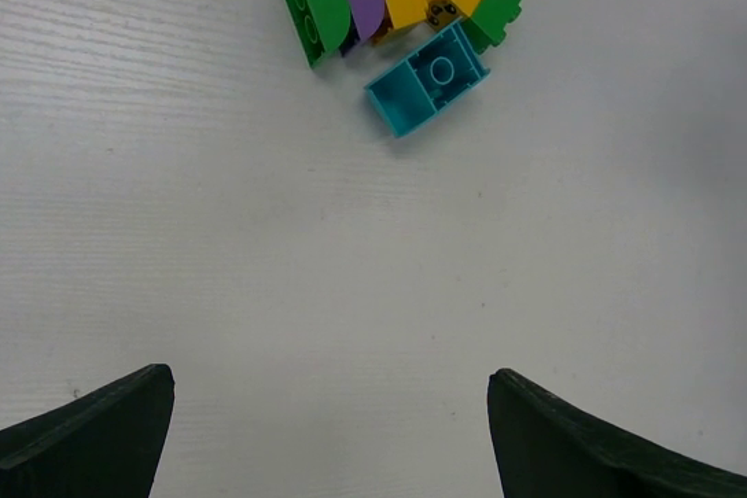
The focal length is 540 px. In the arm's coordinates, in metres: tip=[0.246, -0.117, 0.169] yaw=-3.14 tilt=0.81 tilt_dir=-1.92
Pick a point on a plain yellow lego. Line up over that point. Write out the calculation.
Plain yellow lego: at (453, 0)
Going straight down, the gripper lands at: (240, 311)
Error right in the picture ≈ 0.105 m
Error up in the picture ≈ 0.161 m
Picture right, in the arm's axes = (cos(yaw), sin(yaw)) = (cos(-3.14), sin(-3.14)) = (-1.000, -0.002)
Picture up, in the arm's axes = (-sin(yaw), cos(yaw)) = (0.002, -1.000)
Move = error right · picture right + error up · picture up = 0.105 · (-1.000, -0.002) + 0.161 · (0.002, -1.000) = (-0.105, -0.161) m
Target = tip + move = (0.246, -0.117) + (-0.105, -0.161) = (0.141, -0.278) m
Distance to move = √((-0.105)² + (-0.161)²) = 0.192 m
Lined up before the move (within 0.02 m)? 0.192 ≥ 0.02, so no
